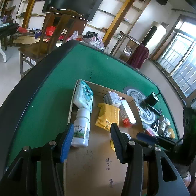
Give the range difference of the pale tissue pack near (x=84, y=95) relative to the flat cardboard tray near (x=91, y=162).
From the camera, the pale tissue pack near (x=84, y=95) is more distant than the flat cardboard tray near (x=91, y=162) by 58 mm.
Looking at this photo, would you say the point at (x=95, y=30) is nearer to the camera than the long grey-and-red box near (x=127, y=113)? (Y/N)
N
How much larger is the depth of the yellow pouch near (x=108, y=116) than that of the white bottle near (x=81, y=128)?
Along the depth axis, the yellow pouch near (x=108, y=116) lies beyond the white bottle near (x=81, y=128) by 54 mm.
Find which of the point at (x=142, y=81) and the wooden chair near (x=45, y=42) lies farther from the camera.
Measured from the camera, the farther of the point at (x=142, y=81) and the wooden chair near (x=45, y=42) is the wooden chair near (x=45, y=42).
